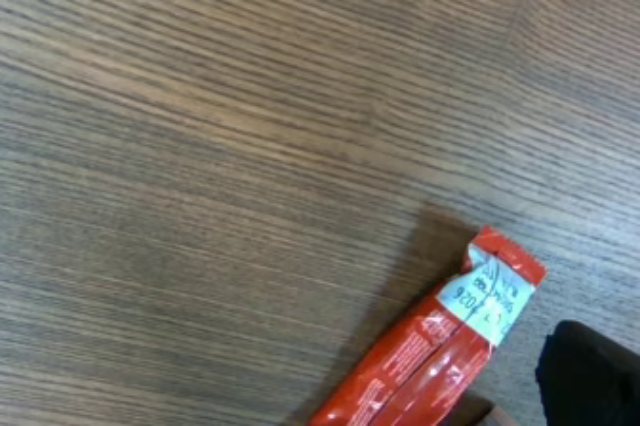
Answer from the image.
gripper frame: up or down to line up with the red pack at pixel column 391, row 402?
The gripper should go down.
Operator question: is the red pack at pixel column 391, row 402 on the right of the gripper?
Yep
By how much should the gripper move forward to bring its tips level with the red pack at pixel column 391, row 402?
Estimated 7 centimetres.
